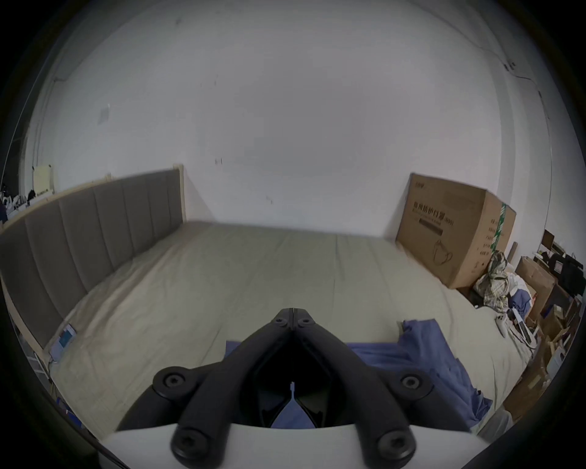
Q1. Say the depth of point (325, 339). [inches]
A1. 2.9 in.

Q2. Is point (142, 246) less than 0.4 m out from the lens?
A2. No.

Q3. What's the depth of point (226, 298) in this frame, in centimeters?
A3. 47.1 cm.

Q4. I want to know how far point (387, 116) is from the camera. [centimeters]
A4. 81.9 cm.

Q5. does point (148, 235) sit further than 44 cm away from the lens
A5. Yes.

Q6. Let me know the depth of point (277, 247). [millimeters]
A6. 824 mm.

